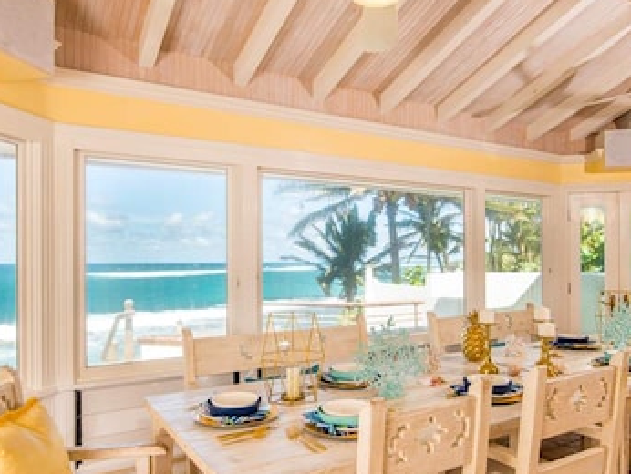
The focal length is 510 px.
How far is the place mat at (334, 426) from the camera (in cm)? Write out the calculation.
Opposite edges: (303, 419), (358, 428)
Physical size ≈ 18.3 cm
Size in the image = √((358 - 303)² + (428 - 419)²) = 56 px
Depth = focal length × physical size / size in the image = 510 × 18.3 / 56 = 166.7 cm
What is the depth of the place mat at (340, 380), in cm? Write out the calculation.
Opposite edges: (318, 378), (368, 381)
Physical size ≈ 21.6 cm
Size in the image = √((368 - 318)² + (381 - 378)²) = 50 px
Depth = focal length × physical size / size in the image = 510 × 21.6 / 50 = 220.3 cm
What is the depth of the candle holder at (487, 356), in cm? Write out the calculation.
Opposite edges: (488, 323), (488, 374)
Physical size ≈ 23.5 cm
Size in the image = 374 - 323 = 51 px
Depth = focal length × physical size / size in the image = 510 × 23.5 / 51 = 235.0 cm
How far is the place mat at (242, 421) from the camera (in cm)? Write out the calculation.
Opposite edges: (193, 416), (278, 415)
Physical size ≈ 29.5 cm
Size in the image = √((278 - 193)² + (416 - 415)²) = 85 px
Depth = focal length × physical size / size in the image = 510 × 29.5 / 85 = 177.0 cm
